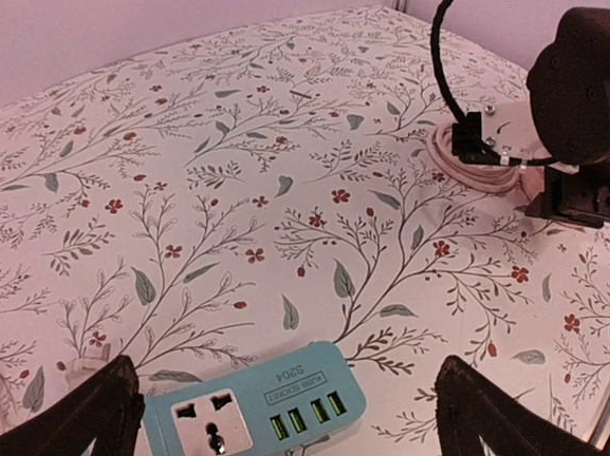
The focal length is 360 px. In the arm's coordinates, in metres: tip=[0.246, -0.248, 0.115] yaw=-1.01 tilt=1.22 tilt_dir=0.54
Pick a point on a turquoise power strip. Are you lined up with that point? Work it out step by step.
Turquoise power strip: at (266, 409)
Where the gripper would land, going straight down: (280, 427)
Offset right in the picture ≈ -0.007 m
Offset up in the picture ≈ 0.010 m
Picture right, in the arm's axes = (cos(yaw), sin(yaw)) = (cos(-1.01), sin(-1.01)) = (0.532, -0.847)
Picture up, in the arm's axes = (-sin(yaw), cos(yaw)) = (0.847, 0.532)
Move = offset right × picture right + offset up × picture up = -0.007 × (0.532, -0.847) + 0.010 × (0.847, 0.532) = (0.005, 0.011) m
Goal = tip + move = (0.246, -0.248) + (0.005, 0.011) = (0.251, -0.237) m
Length of the move = √(0.005² + 0.011²) = 0.012 m
Lined up (within 0.02 m)? 0.012 < 0.02, so yes
